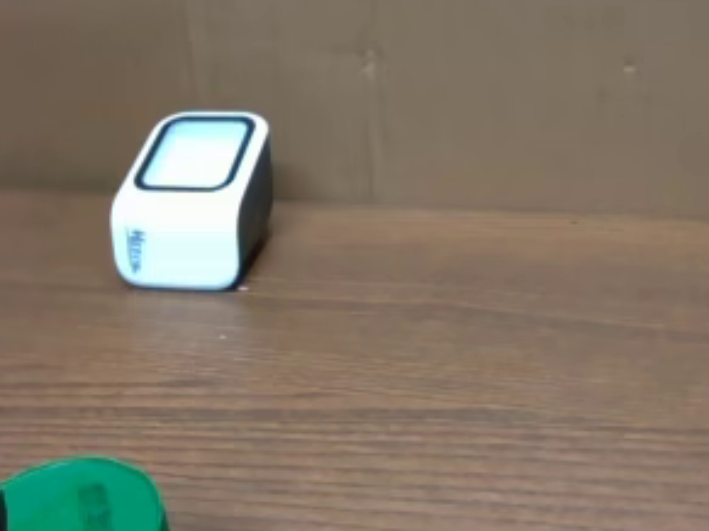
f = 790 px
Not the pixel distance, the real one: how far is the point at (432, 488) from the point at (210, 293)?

Around 9.2in.

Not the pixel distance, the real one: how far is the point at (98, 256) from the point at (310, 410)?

Around 10.1in.

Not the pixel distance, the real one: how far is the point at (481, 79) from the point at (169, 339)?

Around 11.6in.

